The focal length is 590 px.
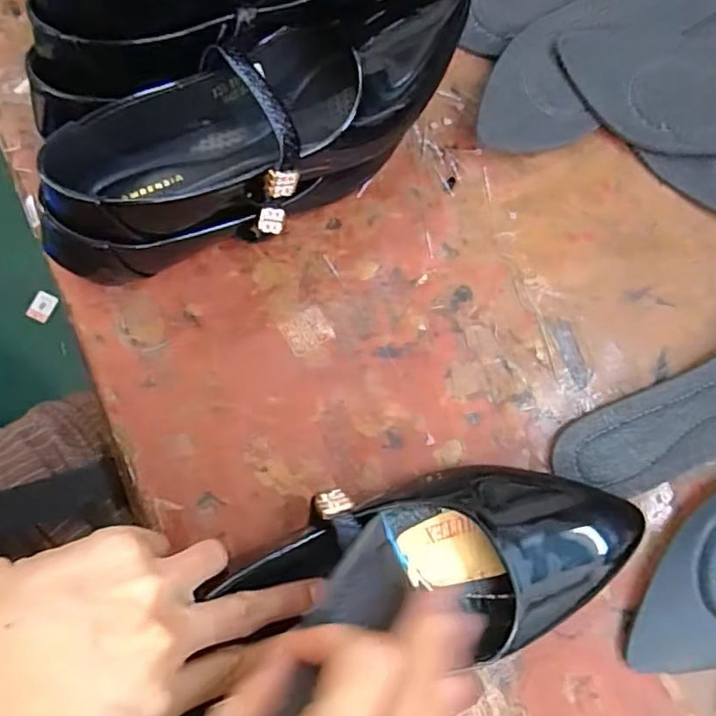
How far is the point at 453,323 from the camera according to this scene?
13.72 inches

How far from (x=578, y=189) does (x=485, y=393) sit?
145mm

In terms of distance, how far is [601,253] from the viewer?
355 mm

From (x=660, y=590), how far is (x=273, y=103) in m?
0.32

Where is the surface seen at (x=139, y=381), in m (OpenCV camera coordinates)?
(-0.127, 0.013, 0.349)

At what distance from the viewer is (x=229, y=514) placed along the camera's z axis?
1.089 feet

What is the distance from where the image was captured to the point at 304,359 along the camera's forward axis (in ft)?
1.14

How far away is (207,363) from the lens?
1.143 ft

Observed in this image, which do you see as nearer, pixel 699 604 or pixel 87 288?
pixel 699 604

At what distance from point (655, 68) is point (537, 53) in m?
0.08

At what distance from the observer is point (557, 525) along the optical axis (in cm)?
31.8

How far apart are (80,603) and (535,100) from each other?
358mm

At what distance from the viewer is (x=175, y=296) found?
35.8cm

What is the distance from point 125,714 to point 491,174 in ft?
1.07

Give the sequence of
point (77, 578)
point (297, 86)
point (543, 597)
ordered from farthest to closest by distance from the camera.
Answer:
point (297, 86), point (543, 597), point (77, 578)

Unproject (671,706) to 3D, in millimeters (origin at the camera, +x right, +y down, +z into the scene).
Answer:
(162, 179, 310)

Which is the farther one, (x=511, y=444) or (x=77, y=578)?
(x=511, y=444)

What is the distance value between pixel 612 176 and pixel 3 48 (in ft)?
1.35

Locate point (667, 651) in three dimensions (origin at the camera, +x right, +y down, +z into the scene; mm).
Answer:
(159, 150, 306)

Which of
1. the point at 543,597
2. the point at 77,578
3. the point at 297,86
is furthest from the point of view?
the point at 297,86

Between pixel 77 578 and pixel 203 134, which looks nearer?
pixel 77 578

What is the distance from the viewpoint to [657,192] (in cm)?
36.0

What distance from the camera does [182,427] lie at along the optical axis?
343 mm
